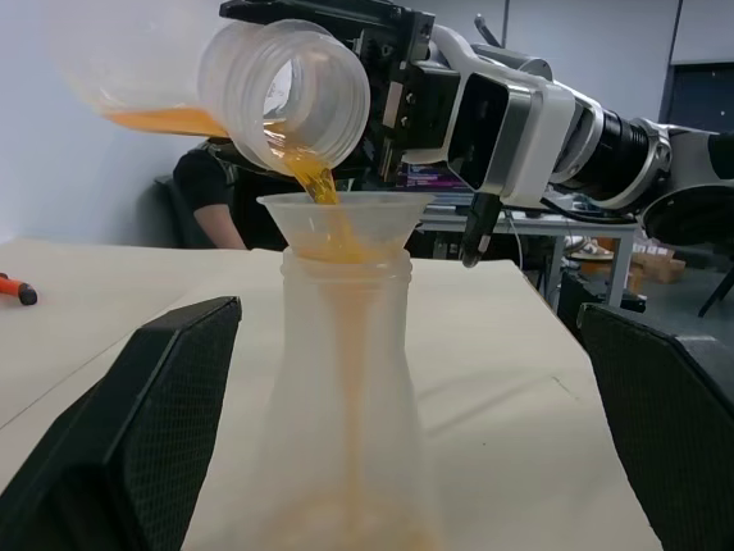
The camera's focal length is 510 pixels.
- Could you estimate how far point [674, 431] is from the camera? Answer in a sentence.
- The depth at point [674, 431] is 69 millimeters.
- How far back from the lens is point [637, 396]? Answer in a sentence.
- The range from the camera to point [637, 396] is 79 millimeters.
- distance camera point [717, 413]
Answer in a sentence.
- Point [717, 413] has a depth from the camera of 62 millimeters.
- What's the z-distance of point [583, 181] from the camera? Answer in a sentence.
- The z-distance from the camera to point [583, 181] is 315 millimeters.
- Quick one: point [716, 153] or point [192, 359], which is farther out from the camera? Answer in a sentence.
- For point [192, 359] versus point [716, 153], the deeper object is point [716, 153].
